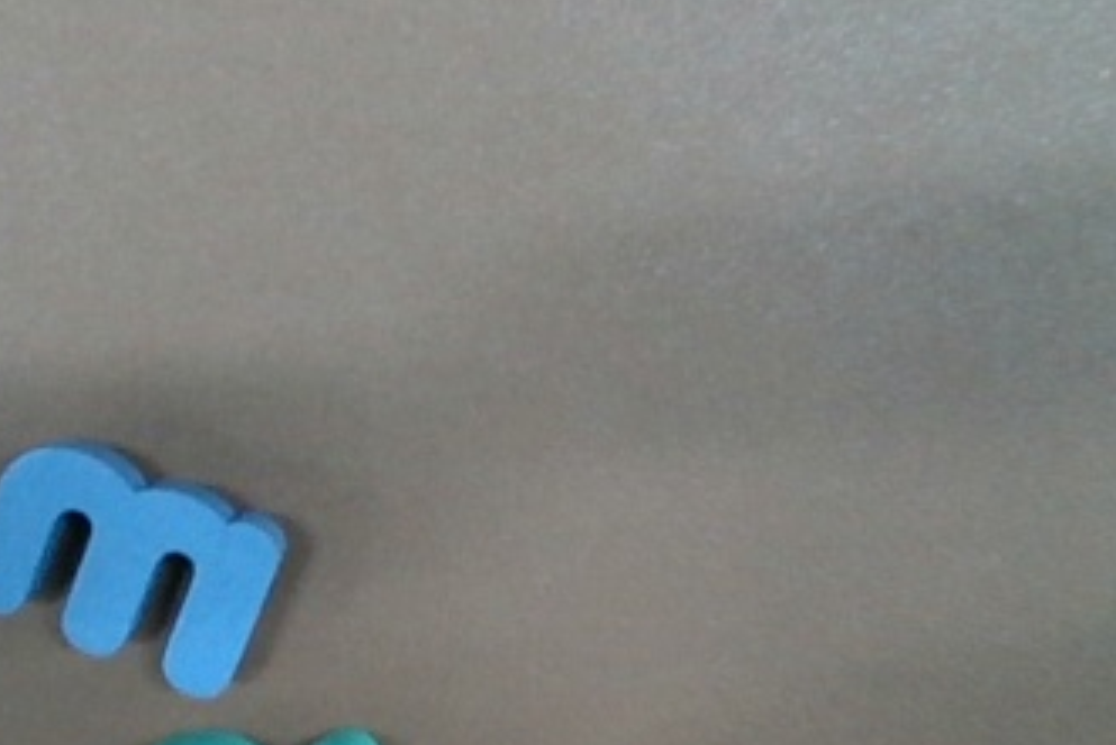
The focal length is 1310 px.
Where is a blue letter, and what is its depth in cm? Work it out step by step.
Pixel: (146, 524)
Endpoints: (86, 652), (155, 487)
Span in pixels = sqrt((155 - 86)^2 + (652 - 487)^2) = 179 px
True span ≈ 2.3 cm
Depth = focal length * true span / span in pixels = 1310 * 2.3 / 179 = 16.8 cm
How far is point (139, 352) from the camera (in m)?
0.166
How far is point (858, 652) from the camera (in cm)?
16.7
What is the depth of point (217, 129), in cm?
16.1
